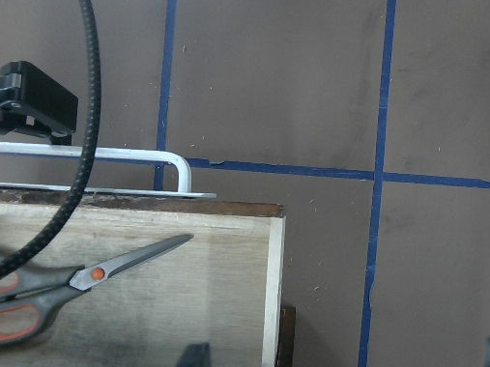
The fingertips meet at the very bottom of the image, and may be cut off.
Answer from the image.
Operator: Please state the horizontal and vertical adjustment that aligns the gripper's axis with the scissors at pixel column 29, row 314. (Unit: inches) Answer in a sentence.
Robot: Aligning the claw with the scissors at pixel column 29, row 314 in the gripper's frame takes 9.5 in to the left and 2.5 in down.
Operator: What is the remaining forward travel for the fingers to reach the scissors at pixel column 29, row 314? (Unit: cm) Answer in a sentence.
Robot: The along-axis distance from the fingertips to the scissors at pixel column 29, row 314 works out to 19.2 cm.
